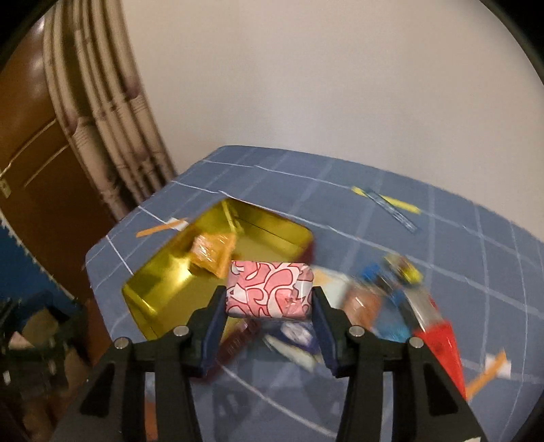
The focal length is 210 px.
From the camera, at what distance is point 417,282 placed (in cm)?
21.5

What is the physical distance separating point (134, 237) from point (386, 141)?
1.995 feet

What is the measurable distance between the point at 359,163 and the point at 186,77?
64.8cm

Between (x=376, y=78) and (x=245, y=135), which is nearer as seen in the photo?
(x=376, y=78)

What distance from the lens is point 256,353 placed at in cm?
21.4

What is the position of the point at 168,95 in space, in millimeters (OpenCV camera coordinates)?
(-423, -591, 662)

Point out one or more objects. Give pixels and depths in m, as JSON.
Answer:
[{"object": "gold-lined tin box", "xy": [142, 299], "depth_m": 0.284}, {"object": "yellow-blue strip", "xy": [388, 203], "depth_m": 0.347}, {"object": "pink-and-white patterned snack pack", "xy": [270, 290], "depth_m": 0.114}]

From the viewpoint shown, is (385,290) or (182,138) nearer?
(385,290)

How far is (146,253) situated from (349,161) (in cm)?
50.7

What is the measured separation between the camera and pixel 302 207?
0.379 meters

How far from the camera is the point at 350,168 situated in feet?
1.462

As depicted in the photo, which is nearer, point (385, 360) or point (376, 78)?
point (385, 360)

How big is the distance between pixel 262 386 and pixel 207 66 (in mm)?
770

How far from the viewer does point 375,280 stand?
23.4 cm

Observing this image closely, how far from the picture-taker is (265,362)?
0.671ft

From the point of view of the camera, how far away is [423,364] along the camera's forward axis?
0.051 metres

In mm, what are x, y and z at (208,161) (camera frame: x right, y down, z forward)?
(-189, -231, 614)

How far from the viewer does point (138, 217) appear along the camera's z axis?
46.9cm
